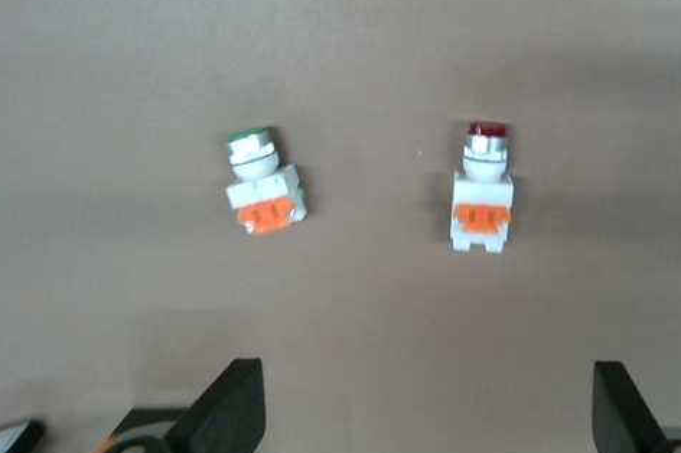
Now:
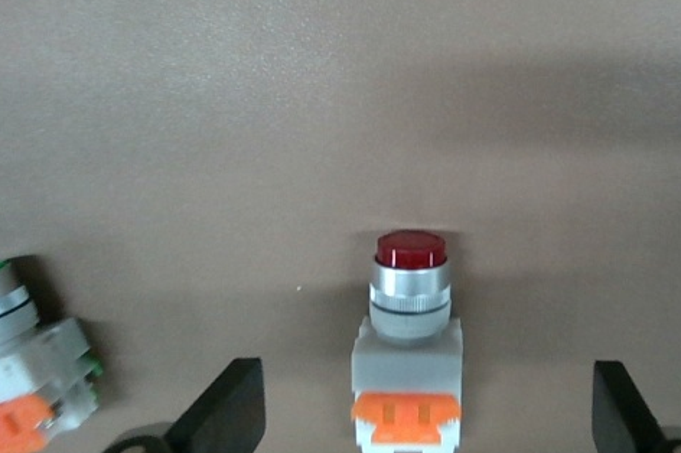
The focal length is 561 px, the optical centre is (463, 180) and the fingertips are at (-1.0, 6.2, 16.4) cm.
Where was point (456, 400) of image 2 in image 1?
[507, 211]
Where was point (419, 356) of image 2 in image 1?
[489, 185]
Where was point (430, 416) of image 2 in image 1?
[494, 218]
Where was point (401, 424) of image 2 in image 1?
[478, 222]
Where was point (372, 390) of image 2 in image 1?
[464, 201]
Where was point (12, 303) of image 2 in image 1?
[271, 150]
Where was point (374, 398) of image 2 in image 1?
[464, 206]
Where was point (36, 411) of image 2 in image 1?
[288, 206]
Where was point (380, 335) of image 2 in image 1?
[468, 174]
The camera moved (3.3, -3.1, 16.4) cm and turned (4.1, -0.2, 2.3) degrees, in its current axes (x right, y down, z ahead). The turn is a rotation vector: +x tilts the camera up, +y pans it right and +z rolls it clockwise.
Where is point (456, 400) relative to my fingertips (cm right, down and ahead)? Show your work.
Match in image 1: (507, 211)
Lens distortion: small
Without the rotation = (507, 211) rotated by (-4.1, 0.2, -2.3) degrees = (511, 250)
Shift in y = 250 - 400 = -150 px
Pixels from centre = 250 - 180 = 70 px
Depth = (focal length * move down - pixels from centre * move ahead) / shift = (561 * (-3.1) - 70 * 16.4) / (-150) = (-1739.1 - 1148) / (-150) = -2887.1 / (-150) = 19.2 cm
Right of the camera = (x - centre x) * depth / focal length = (456 - 463) * 19.2 / 561 = -0.2 cm
Down from the camera = (y - centre y) * depth / focal length = (400 - 180) * 19.2 / 561 = 7.5 cm
From the fingertips = (right, down, depth) - fingertips = (-0.2, 7.5, 19.2) - (-1.0, 6.2, 16.4) = (0.8, 1.3, 2.8) cm
Would closing now pinch that exact spot? no
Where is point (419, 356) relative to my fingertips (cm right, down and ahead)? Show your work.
Match in image 1: (489, 185)
Lens distortion: small
Without the rotation = (489, 185) rotated by (-4.1, 0.2, -2.3) degrees = (492, 224)
Shift in y = 224 - 356 = -132 px
Pixels from centre = 224 - 180 = 44 px
Depth = (focal length * move down - pixels from centre * move ahead) / shift = (561 * (-3.1) - 44 * 16.4) / (-132) = (-1739.1 - 721.6) / (-132) = -2460.7 / (-132) = 18.6 cm
Right of the camera = (x - centre x) * depth / focal length = (419 - 463) * 18.6 / 561 = -1.5 cm
Down from the camera = (y - centre y) * depth / focal length = (356 - 180) * 18.6 / 561 = 5.8 cm
From the fingertips = (right, down, depth) - fingertips = (-1.5, 5.8, 18.6) - (-1.0, 6.2, 16.4) = (-0.5, -0.4, 2.2) cm
Would closing now pinch that exact spot? no
